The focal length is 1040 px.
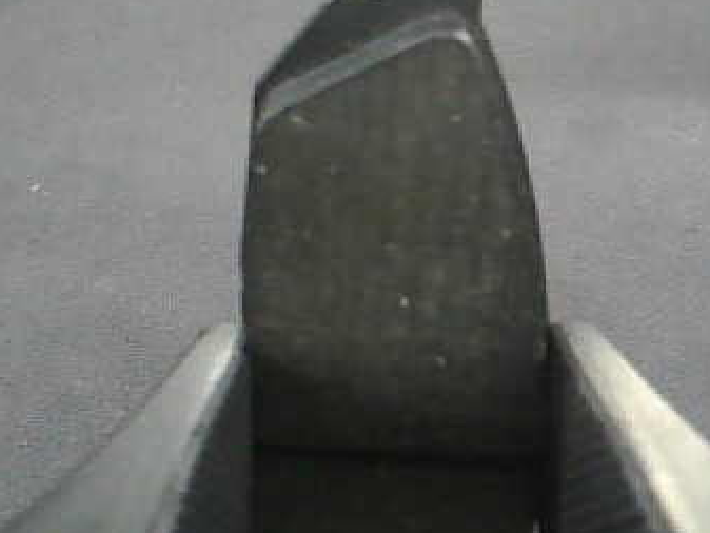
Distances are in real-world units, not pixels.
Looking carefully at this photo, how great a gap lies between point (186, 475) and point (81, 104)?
2.078ft

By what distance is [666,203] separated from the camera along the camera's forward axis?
567 mm

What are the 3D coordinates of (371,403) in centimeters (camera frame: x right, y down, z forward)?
(0.2, 1.6, 12.2)

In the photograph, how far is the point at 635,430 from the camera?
0.093 meters

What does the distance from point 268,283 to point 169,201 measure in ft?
1.625

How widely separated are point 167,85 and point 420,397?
23.92 inches

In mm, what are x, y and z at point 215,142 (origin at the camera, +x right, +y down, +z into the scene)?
(-86, -77, 644)

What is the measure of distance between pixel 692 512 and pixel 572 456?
26mm

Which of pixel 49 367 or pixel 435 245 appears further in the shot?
pixel 49 367

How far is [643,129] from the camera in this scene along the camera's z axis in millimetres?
620

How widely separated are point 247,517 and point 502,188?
0.145 ft

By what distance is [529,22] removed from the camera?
0.727 m

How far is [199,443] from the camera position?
0.307 ft

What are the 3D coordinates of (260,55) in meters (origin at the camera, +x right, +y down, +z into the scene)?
(-0.066, -0.144, 0.706)

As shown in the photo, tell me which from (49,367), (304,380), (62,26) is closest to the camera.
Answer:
(304,380)

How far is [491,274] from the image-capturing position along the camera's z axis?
11.7cm

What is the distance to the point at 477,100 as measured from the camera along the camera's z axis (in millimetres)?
112

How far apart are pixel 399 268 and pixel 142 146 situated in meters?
0.551

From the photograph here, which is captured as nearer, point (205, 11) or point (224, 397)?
point (224, 397)

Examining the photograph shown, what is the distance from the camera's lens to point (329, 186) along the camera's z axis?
0.379 ft

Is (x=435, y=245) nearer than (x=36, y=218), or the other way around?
(x=435, y=245)

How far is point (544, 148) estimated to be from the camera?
2.009 ft

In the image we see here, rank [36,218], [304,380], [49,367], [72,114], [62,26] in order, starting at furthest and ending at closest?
[62,26] > [72,114] > [36,218] > [49,367] > [304,380]
